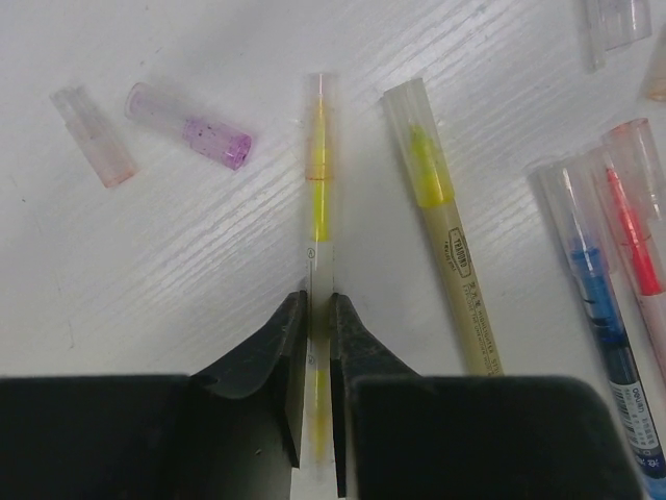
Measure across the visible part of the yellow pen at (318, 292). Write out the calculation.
Real size ≈ 15.1 cm
Edge pixels: (317, 467), (320, 74)
Size in the image = √((320 − 317)² + (467 − 74)²) = 393 px
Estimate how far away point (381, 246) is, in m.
0.143
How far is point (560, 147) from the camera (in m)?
0.131
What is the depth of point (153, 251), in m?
0.148
